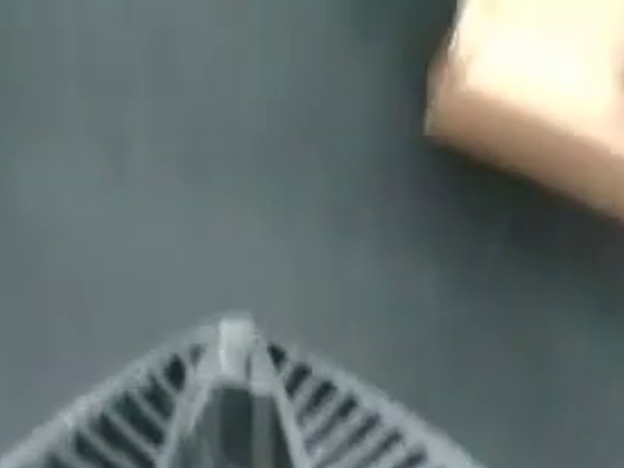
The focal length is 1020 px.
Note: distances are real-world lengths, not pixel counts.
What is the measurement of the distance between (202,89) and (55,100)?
0.036m

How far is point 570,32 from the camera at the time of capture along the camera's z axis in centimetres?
26.2

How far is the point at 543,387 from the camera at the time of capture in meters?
0.239

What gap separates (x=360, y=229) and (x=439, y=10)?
6.5 cm

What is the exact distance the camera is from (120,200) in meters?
0.246

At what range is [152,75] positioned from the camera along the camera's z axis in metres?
0.256

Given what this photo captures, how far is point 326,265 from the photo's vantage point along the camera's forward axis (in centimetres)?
24.4

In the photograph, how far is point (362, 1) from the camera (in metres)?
0.265

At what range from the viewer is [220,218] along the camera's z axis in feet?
0.807

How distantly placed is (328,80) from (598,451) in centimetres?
11.1

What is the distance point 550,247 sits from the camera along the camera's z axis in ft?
0.823

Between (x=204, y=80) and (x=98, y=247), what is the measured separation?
5.0 cm

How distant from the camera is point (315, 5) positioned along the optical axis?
26.3 cm

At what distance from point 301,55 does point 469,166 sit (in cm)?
5.1

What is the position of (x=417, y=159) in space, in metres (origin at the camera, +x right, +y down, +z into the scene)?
(0.026, -0.019, 0.254)

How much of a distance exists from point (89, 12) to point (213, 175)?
0.177ft

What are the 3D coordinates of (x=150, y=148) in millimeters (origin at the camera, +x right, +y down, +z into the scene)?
(-39, -21, 250)

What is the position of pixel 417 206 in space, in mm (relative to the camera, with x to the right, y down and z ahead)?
(26, -7, 250)
